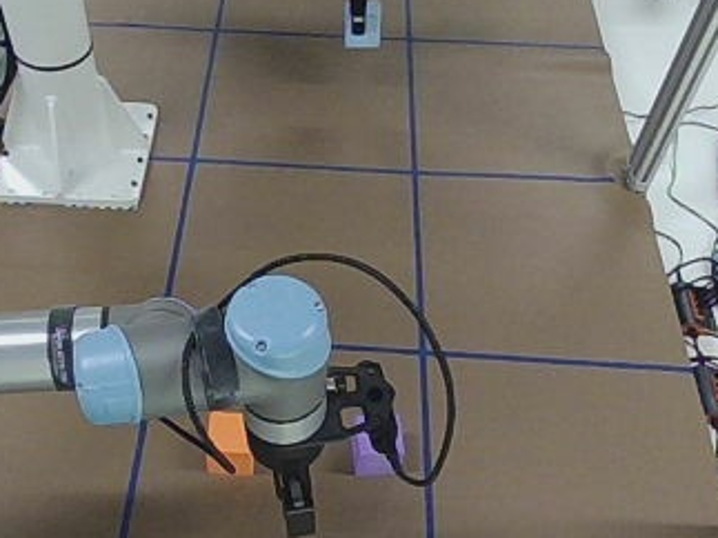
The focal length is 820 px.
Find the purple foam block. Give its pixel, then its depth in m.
(372, 465), 1.100 m
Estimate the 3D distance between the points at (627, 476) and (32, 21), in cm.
106.4
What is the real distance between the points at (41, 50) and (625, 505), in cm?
106.3
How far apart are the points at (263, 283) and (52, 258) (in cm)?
81.8
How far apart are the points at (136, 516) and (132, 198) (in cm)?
58.5
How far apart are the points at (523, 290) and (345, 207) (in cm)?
32.8
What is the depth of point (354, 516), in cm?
108.0
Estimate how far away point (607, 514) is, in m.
1.081
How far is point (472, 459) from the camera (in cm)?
112.6
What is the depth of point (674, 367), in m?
1.216
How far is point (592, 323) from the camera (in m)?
1.264
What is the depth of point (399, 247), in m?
1.357
